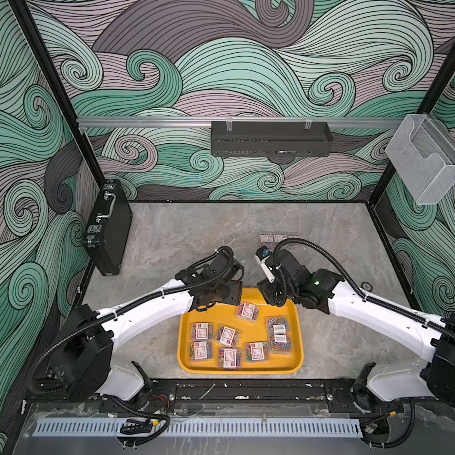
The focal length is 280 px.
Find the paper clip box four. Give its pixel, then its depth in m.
(201, 332), 0.840 m
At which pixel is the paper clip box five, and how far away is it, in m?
(226, 336), 0.830 m
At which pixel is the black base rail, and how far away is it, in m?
(168, 397), 0.741 m
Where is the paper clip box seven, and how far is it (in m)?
(229, 358), 0.788 m
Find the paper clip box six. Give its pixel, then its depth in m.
(198, 350), 0.807 m
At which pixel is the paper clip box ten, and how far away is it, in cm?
(278, 343), 82.7 cm
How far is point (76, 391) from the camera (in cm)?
41.7
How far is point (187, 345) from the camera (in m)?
0.825
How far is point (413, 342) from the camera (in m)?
0.450
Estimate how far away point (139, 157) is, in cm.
111.0
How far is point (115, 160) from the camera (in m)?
1.115
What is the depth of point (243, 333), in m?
0.856
